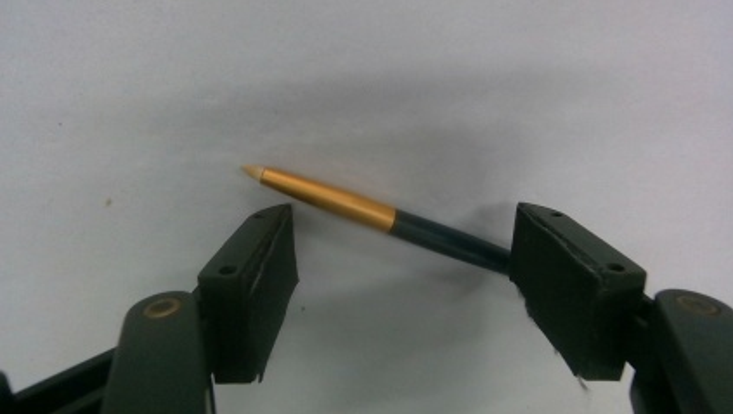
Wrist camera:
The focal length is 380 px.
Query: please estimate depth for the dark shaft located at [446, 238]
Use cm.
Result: approximately 10.9cm
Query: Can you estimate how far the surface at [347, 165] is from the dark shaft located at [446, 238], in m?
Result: approximately 0.035m
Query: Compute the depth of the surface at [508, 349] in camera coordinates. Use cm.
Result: approximately 12.5cm
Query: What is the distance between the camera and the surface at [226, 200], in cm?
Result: approximately 9.9cm
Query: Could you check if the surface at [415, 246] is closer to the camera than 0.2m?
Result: yes
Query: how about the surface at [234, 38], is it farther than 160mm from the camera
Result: no
